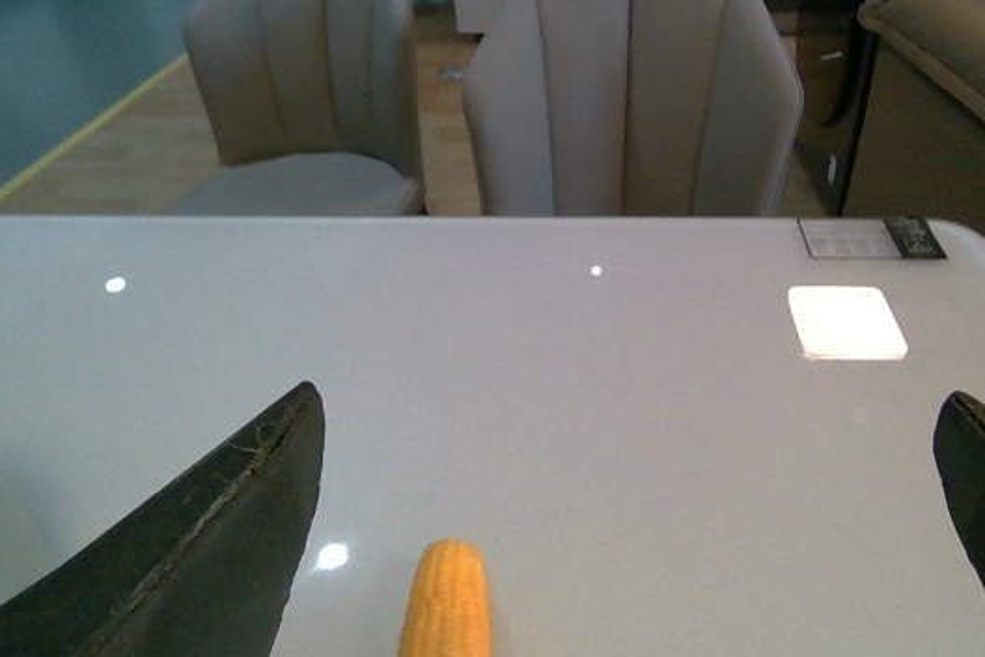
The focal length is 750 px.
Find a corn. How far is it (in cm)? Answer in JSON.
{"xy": [446, 620], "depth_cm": 36.8}
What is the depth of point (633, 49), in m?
1.06
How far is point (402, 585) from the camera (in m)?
0.43
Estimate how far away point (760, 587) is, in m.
0.44
